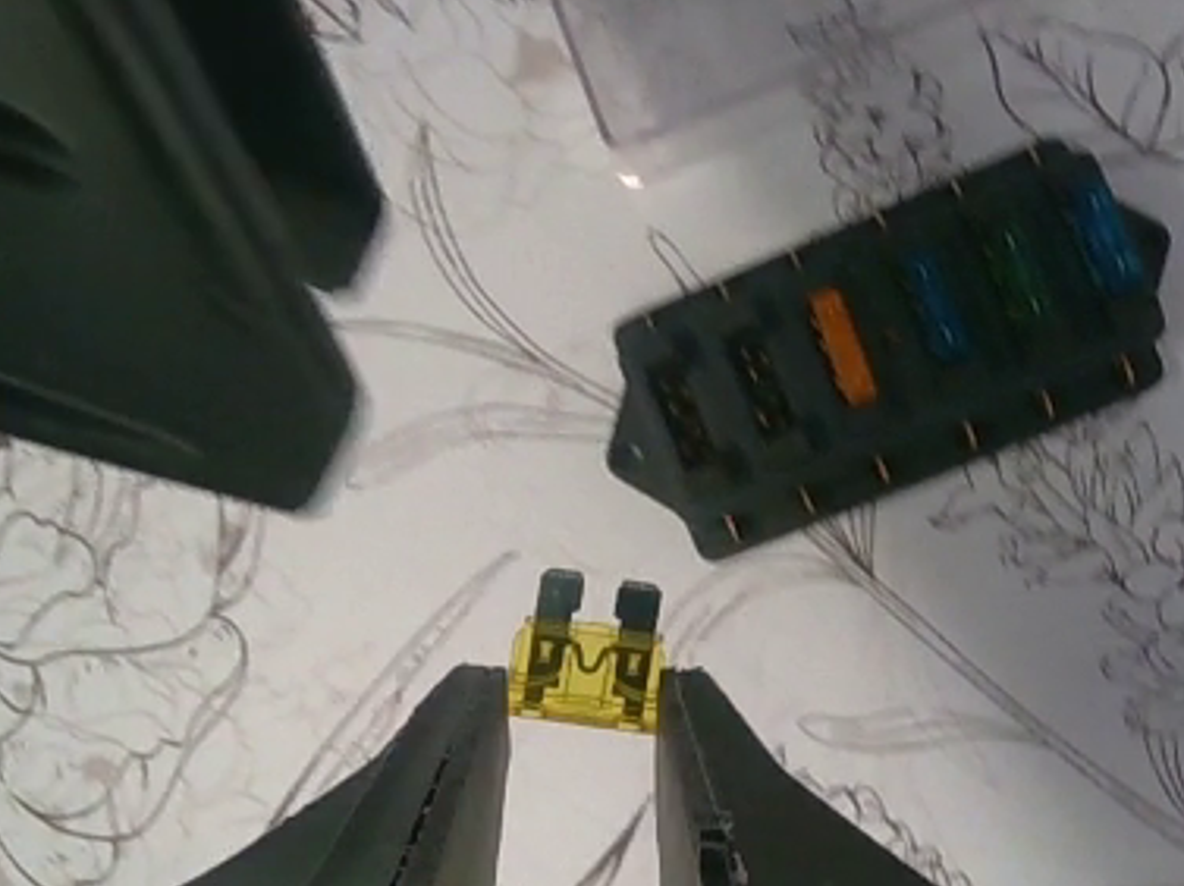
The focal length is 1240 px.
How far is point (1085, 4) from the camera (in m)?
0.241
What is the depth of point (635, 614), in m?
0.149
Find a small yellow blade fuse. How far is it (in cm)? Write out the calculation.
Location: (573, 673)
Edges: (516, 639), (662, 659)
Size in the image = √((662 − 516)² + (659 − 639)²) = 147 px
Real size ≈ 1.8 cm
Distance from the camera = focal length × real size ÷ size in the image = 1240 × 1.8 ÷ 147 = 15.2 cm
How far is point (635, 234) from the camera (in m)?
0.256
